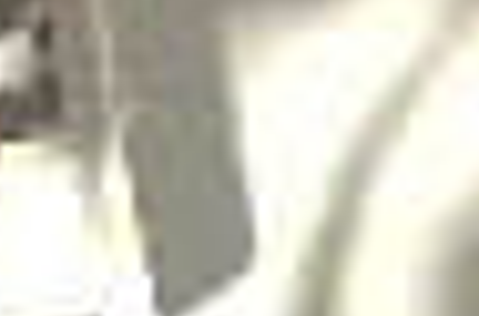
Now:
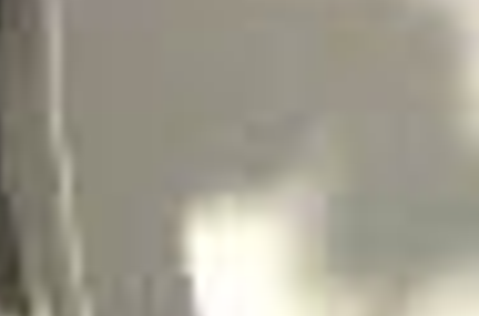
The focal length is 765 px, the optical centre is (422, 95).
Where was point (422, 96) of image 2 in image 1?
out of view
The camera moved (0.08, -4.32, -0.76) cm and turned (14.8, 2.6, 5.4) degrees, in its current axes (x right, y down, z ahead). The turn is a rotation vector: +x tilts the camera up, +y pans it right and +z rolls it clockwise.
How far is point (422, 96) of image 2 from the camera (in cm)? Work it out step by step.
In image 1: out of view, so can't triangulate
Depth ≈ 49.9 cm
